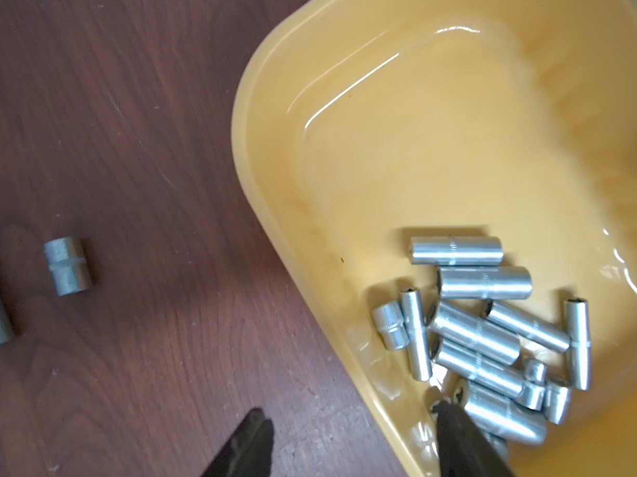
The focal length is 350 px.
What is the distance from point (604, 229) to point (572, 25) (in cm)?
11.5

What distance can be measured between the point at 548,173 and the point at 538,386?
119 mm

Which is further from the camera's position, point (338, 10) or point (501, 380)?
point (501, 380)

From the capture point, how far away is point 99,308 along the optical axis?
0.636ft

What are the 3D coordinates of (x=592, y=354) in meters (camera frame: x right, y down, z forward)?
(0.166, 0.065, 0.196)

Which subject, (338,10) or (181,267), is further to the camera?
(181,267)

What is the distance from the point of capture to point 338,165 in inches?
7.75

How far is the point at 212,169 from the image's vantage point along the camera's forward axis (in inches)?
7.72

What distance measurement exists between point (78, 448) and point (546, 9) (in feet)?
1.049

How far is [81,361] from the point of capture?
19.4 centimetres

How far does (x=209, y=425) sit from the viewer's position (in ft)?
0.650

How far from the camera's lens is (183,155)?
0.640 ft

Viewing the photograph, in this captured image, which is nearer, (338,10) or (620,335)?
(338,10)

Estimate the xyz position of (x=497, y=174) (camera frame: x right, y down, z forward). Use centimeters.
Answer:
(11.1, -3.7, 20.1)

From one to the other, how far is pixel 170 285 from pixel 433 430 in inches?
5.96

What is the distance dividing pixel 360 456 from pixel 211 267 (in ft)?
0.423

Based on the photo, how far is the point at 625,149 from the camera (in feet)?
0.557

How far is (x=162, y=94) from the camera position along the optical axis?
0.194 metres

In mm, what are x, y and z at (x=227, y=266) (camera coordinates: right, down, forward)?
(-48, 13, 197)

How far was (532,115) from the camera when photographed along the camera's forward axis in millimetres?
199
